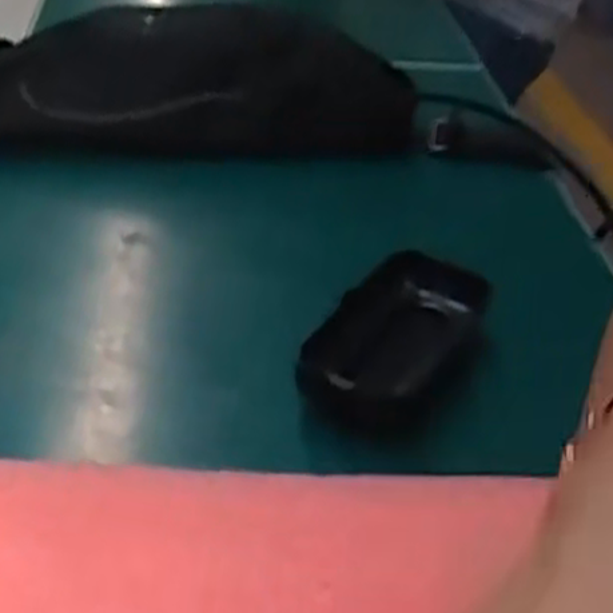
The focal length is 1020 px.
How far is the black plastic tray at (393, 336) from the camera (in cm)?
43.6
